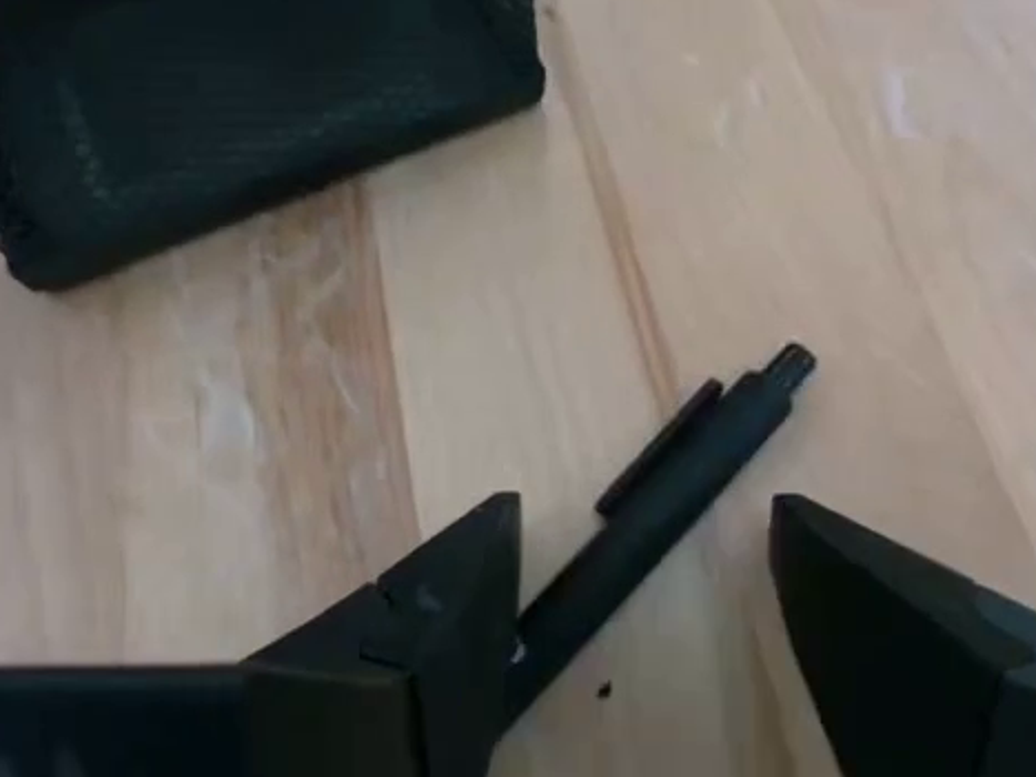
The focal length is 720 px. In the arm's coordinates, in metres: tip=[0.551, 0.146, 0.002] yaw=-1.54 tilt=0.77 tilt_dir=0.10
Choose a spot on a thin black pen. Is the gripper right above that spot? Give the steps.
Thin black pen: at (717, 429)
Going straight down, the gripper lands at: (645, 524)
Error right in the picture ~ 0.012 m
Error up in the picture ~ 0.016 m
Picture right, in the arm's axes = (cos(yaw), sin(yaw)) = (cos(-1.54), sin(-1.54)) = (0.031, -1.000)
Picture up, in the arm's axes = (-sin(yaw), cos(yaw)) = (1.000, 0.031)
Move = error right * picture right + error up * picture up = 0.012 * (0.031, -1.000) + 0.016 * (1.000, 0.031) = (0.016, -0.012) m
New position = tip + move = (0.551, 0.146) + (0.016, -0.012) = (0.567, 0.134) m
Length of the move = sqrt(0.016**2 + (-0.012)**2) = 0.02000 m
Lined up (within 0.02 m)? 0.02000 >= 0.02, so no
